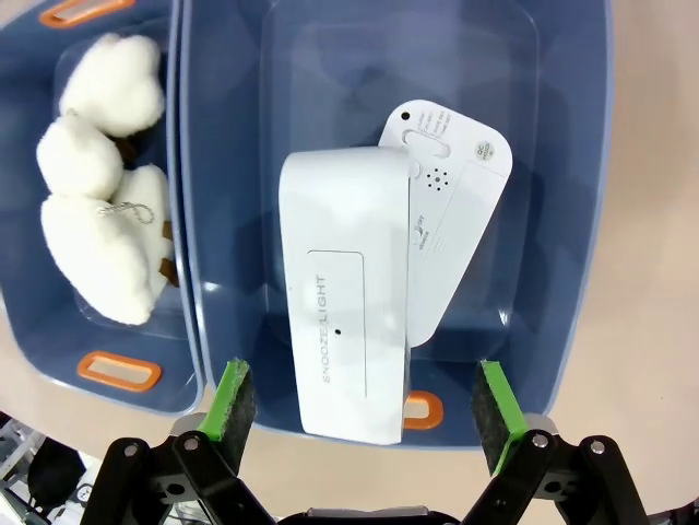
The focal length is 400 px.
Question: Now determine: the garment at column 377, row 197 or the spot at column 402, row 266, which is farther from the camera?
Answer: The camera can't see the garment from here.

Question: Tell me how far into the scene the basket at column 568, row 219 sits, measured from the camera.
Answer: 18.6 cm.

